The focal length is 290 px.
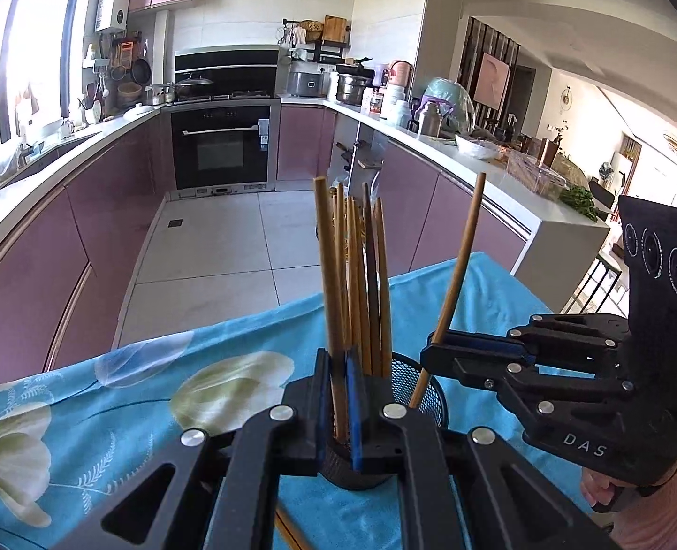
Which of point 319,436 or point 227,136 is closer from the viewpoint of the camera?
point 319,436

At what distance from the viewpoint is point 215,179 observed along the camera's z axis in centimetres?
207.5

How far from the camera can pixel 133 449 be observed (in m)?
0.178

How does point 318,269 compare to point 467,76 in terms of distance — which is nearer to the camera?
point 318,269

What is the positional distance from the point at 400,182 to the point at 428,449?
1.198 meters

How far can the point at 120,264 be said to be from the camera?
3.530 feet

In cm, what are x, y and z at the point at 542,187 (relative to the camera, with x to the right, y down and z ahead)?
(64.0, -27.9, 71.0)

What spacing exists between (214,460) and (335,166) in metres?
2.085

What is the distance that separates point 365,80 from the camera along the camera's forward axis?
5.280 ft

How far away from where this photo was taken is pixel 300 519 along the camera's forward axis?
0.171 metres

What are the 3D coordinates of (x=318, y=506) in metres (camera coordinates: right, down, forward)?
(-0.016, 0.192, 0.182)

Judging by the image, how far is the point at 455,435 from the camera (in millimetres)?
72

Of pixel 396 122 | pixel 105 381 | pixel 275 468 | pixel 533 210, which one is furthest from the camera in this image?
pixel 396 122

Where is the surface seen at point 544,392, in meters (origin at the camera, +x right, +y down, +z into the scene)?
(0.087, 0.048, 0.091)

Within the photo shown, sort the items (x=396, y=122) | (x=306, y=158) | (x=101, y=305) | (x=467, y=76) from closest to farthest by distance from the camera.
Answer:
(x=101, y=305)
(x=396, y=122)
(x=306, y=158)
(x=467, y=76)

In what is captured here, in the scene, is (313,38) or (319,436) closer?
(319,436)

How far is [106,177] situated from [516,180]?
1.606 metres

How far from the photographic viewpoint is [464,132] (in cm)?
135.5

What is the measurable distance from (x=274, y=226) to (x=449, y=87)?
140.5 cm

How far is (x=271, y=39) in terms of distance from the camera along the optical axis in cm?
184.8

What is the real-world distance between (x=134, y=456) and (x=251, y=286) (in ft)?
4.192

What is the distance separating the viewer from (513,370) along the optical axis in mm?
108

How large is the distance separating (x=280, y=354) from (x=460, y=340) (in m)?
0.209
